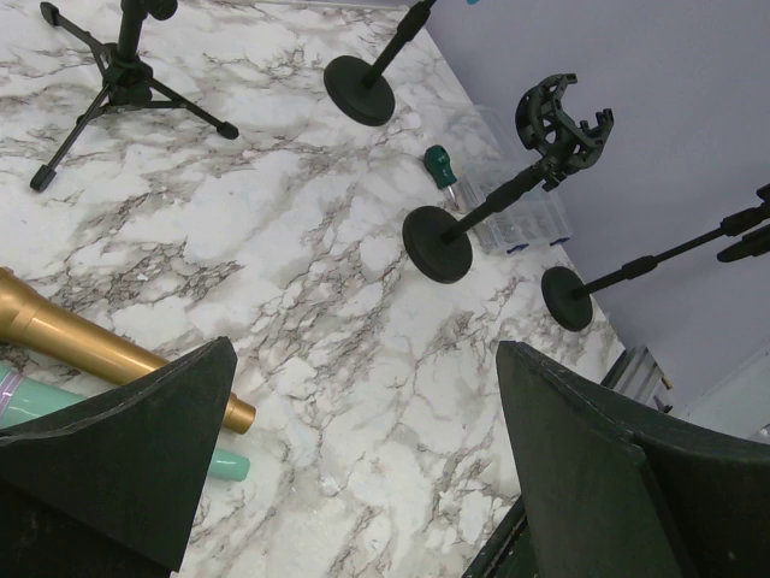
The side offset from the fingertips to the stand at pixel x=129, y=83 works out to 21.4 cm left.
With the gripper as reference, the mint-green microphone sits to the left.
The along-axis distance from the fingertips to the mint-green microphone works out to 5.7 cm.
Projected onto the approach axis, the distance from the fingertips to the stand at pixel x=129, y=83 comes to 31.2 cm.
